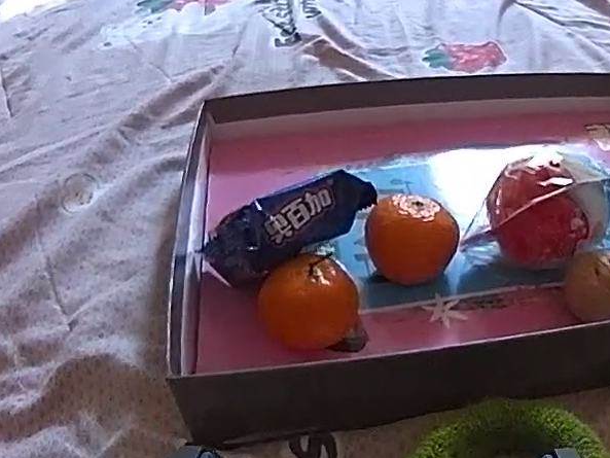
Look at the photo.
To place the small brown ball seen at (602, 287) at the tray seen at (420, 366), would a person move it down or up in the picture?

down

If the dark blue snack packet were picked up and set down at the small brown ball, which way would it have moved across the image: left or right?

right

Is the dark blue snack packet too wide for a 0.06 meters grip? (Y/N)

N

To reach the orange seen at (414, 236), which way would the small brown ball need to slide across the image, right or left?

left

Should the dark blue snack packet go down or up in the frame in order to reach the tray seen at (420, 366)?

down

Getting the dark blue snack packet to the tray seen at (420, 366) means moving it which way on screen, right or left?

right

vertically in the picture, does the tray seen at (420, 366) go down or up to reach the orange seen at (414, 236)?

up

